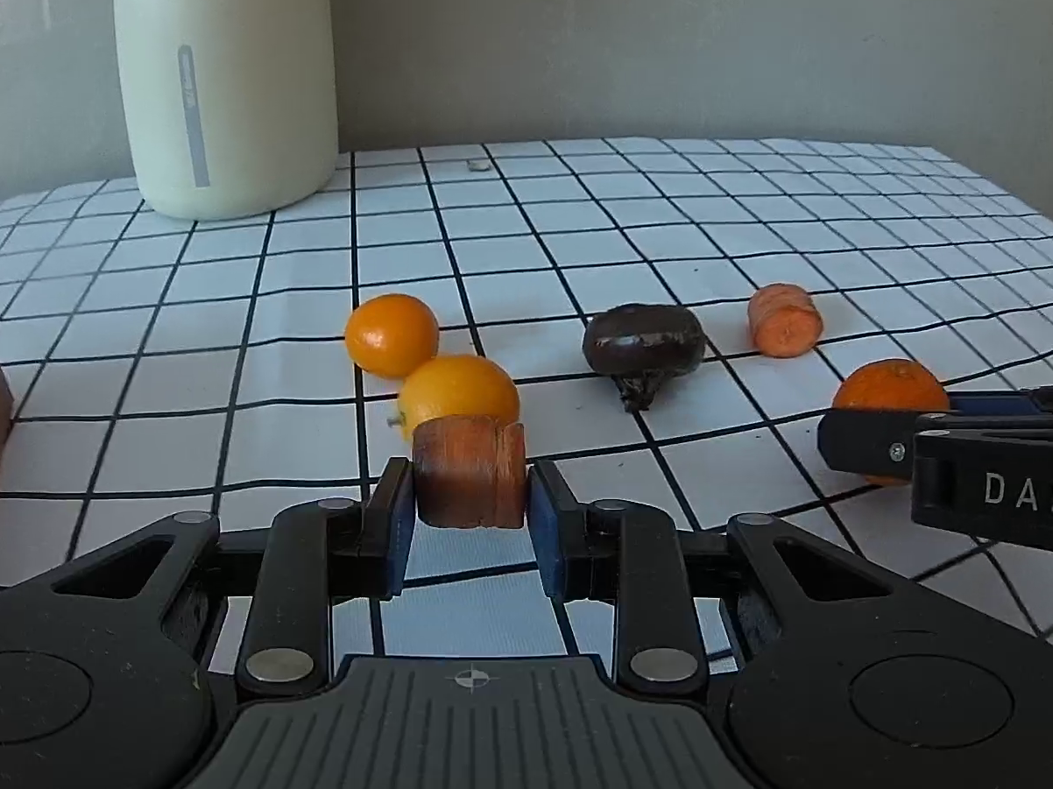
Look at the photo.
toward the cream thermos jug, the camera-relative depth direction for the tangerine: farther
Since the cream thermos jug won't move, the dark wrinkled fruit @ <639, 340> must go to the left in the image to meet it.
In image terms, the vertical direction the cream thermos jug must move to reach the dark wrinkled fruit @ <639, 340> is down.
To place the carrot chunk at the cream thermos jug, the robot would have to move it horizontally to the left in the image.
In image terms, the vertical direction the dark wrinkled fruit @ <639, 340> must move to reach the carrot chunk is down.
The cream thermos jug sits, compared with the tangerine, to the left in the photo.
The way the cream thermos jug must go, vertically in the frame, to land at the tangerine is down.
